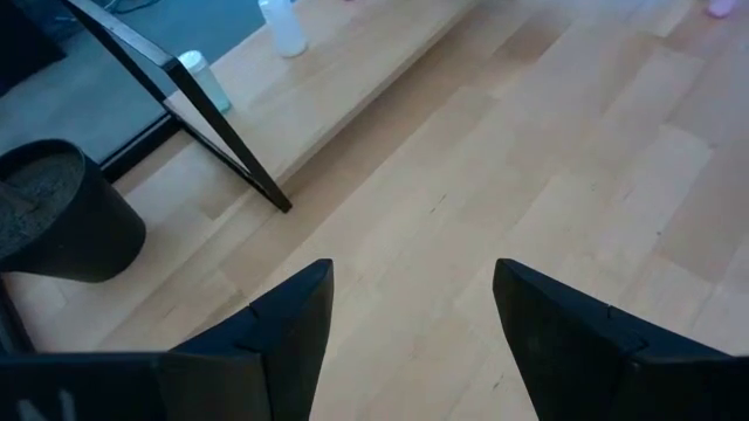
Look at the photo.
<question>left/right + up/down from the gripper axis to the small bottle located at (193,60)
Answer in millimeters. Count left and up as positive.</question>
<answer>[181, 71]</answer>
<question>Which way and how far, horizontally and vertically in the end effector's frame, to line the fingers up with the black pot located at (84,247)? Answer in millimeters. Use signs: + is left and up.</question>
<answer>[264, -82]</answer>
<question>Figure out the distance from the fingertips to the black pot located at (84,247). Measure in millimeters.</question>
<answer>340</answer>
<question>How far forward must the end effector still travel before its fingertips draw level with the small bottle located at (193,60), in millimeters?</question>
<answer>277</answer>
